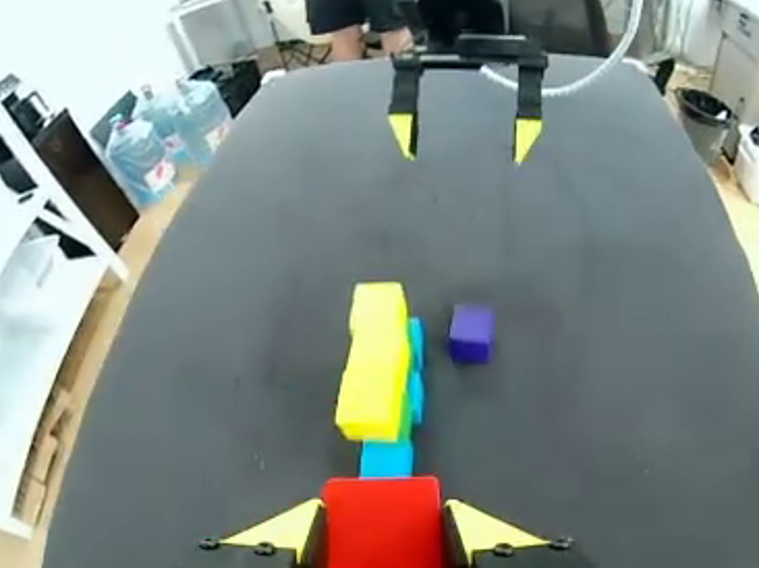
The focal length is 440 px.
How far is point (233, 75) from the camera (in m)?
2.08
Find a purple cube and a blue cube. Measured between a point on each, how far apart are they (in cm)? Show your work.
Purple cube: pixel (471, 322), depth ≈ 32.3 cm
Blue cube: pixel (384, 457), depth ≈ 28.1 cm
Gap across the image ≈ 11.2 cm
Depth gap = 32.3 − 28.1 = 4.2 cm
Total distance = √(gap across the image² + depth gap²) = √(11.2² + 4.2²) = 12.0 cm
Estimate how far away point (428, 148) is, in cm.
49.1
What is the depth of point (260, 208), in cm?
48.8
